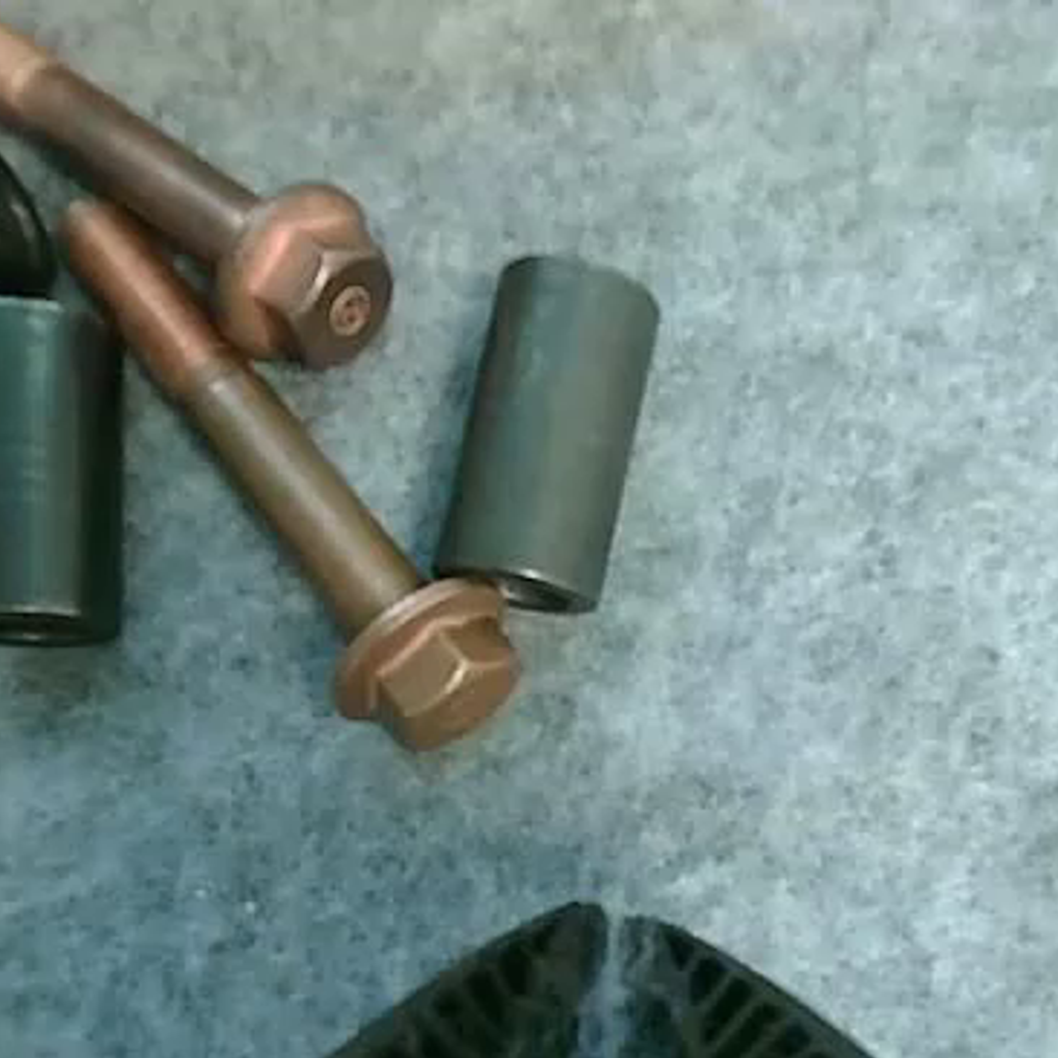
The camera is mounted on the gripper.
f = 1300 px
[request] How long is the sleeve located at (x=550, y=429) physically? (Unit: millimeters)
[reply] 36 mm
